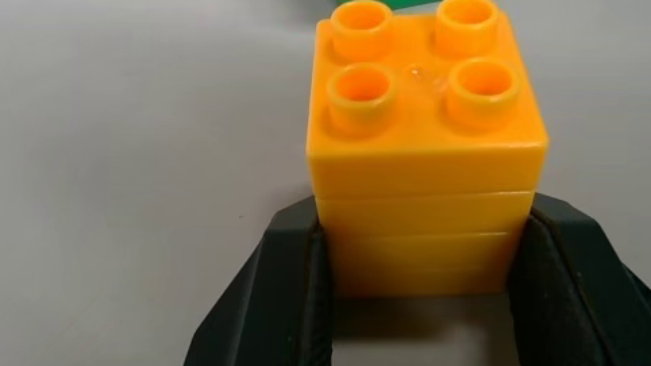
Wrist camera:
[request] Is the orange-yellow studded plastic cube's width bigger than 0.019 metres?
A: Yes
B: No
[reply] A
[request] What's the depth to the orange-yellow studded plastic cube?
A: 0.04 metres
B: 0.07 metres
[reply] B
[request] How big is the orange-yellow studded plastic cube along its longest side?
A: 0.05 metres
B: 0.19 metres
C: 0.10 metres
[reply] A
